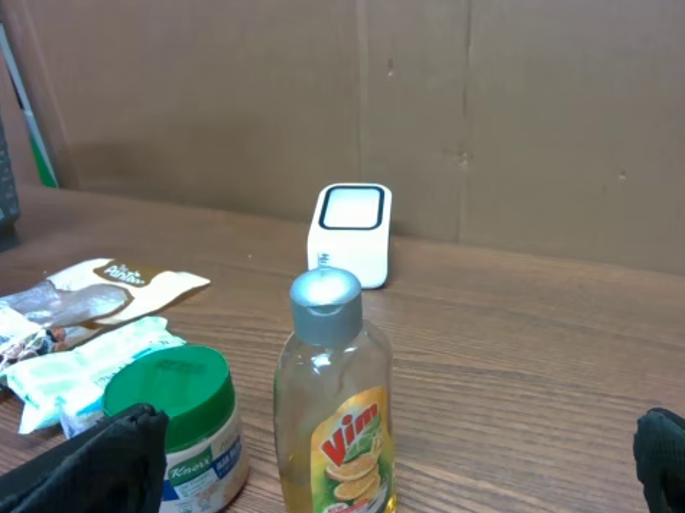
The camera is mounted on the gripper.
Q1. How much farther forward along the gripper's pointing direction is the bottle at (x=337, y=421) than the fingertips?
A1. 89 mm.

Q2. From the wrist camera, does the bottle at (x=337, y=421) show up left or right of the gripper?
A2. Left.

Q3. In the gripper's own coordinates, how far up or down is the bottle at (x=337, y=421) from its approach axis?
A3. 83 mm down.

